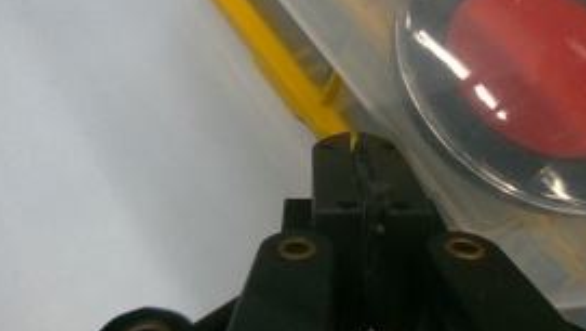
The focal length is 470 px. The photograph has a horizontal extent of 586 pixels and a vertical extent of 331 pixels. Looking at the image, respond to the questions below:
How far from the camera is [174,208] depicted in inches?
11.60

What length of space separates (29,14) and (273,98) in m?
0.181

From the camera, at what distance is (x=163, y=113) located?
0.317 metres

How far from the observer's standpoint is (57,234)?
278 mm

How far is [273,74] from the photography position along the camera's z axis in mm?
323

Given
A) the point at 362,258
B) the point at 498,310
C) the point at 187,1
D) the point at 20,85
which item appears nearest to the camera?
the point at 498,310

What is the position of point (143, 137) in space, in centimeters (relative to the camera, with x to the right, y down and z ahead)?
(-9.7, -1.9, 30.9)

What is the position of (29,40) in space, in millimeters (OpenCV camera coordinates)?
(-181, -86, 322)

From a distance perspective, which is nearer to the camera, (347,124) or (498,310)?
(498,310)

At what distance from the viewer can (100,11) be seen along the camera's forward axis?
1.114 feet

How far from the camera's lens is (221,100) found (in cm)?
32.7

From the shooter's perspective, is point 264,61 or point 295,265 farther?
point 264,61

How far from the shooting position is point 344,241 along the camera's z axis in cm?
8.4

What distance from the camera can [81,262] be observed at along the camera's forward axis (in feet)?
0.901

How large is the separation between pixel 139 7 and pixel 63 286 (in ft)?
0.660

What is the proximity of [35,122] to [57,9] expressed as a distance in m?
0.090

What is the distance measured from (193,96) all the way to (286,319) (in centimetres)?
28.2

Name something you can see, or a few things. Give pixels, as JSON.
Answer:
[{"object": "round red-centred case", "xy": [545, 74]}]
